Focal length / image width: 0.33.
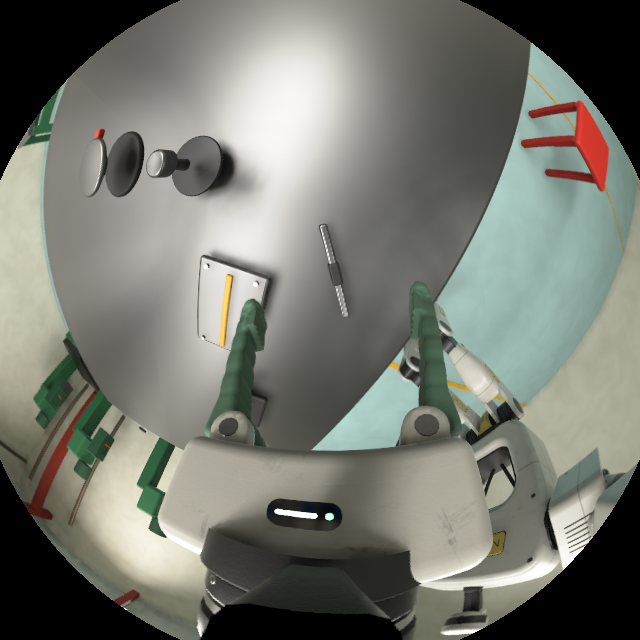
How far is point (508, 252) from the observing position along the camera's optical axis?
93.9cm

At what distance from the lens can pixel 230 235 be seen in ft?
0.948

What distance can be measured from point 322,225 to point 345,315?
0.143 meters

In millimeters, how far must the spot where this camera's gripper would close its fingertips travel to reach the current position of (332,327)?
188

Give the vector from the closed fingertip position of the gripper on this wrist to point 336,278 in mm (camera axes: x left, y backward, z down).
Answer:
(-11, -122, -48)

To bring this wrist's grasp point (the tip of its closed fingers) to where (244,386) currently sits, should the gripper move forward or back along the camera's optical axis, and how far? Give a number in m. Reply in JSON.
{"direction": "back", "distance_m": 0.070}

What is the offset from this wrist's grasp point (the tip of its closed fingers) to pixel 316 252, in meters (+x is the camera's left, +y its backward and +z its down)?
(0.017, -0.119, -0.086)

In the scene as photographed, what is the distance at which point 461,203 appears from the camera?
0.224 metres

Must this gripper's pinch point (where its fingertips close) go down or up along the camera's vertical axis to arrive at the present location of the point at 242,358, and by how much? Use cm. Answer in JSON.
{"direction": "down", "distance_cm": 3.5}

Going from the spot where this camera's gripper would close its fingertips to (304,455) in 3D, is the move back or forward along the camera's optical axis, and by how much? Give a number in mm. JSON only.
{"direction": "back", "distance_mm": 124}

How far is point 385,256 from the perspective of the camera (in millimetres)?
286

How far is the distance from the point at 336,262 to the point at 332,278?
2.4cm

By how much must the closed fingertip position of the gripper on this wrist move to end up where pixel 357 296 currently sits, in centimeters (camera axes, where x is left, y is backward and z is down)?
(-4.7, -15.0, -2.5)

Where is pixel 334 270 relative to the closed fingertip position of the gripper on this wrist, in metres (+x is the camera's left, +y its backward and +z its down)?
(-0.008, -0.116, -0.058)

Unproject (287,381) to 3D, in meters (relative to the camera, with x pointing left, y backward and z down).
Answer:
(0.072, -0.452, 0.137)

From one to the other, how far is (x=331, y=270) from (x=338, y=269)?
1.0 centimetres

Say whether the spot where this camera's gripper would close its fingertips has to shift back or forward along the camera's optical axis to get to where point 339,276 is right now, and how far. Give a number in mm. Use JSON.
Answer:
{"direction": "forward", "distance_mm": 121}

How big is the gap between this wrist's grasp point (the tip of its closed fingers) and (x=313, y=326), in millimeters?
192

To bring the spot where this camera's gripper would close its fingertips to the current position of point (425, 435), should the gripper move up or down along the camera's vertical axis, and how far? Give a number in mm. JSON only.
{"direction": "down", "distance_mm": 51}

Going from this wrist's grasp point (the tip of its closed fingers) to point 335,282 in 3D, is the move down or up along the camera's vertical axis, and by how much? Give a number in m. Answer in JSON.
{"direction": "up", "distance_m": 0.042}
